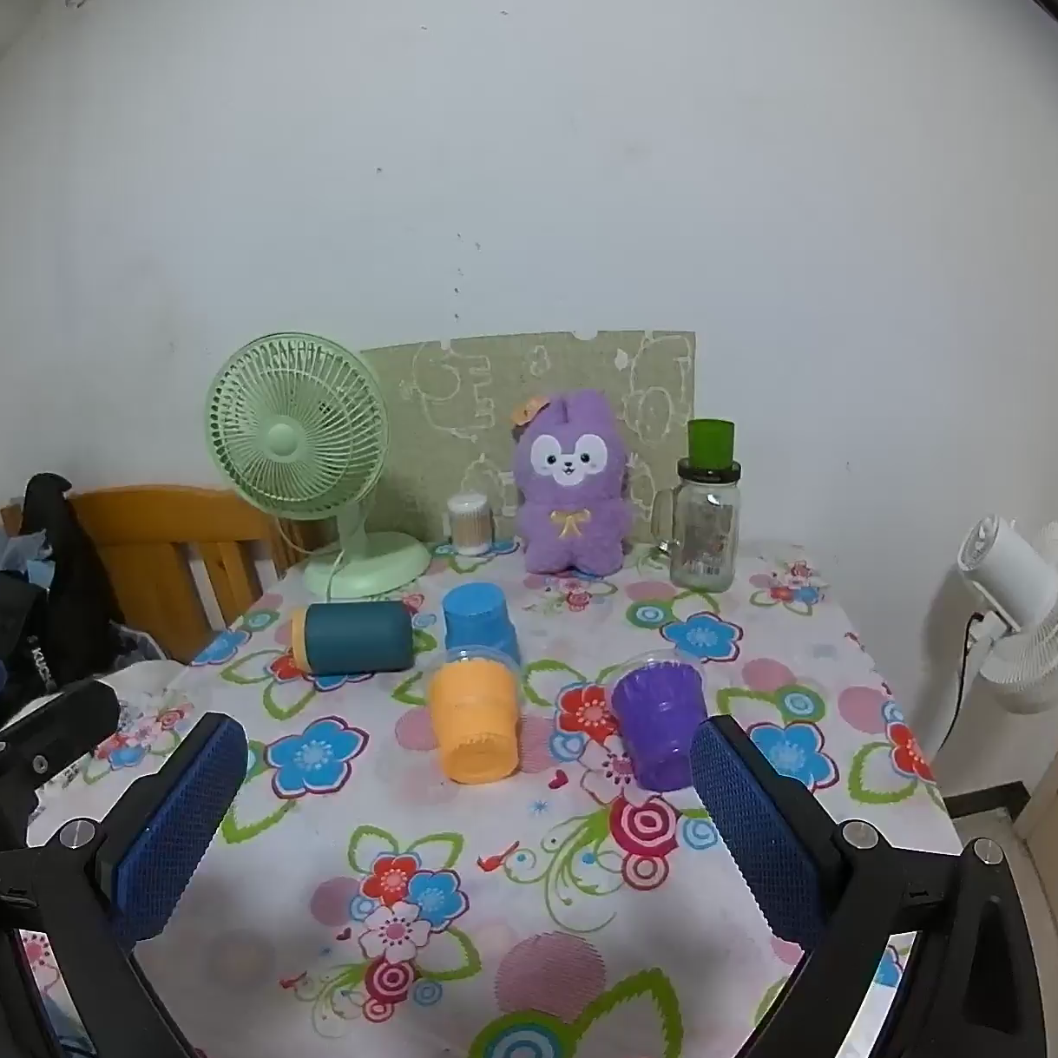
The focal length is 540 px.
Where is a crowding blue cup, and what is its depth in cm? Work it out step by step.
Pixel: (478, 620)
Edges: (444, 629), (513, 624)
Apparent span = sqrt((513 - 444)^2 + (629 - 624)^2) = 69 px
Actual span: about 5.7 cm
Depth = focal length * actual span / apparent span = 540 * 5.7 / 69 = 44.6 cm
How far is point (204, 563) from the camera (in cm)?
90.7
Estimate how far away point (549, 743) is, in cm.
38.6
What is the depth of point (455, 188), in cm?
55.9
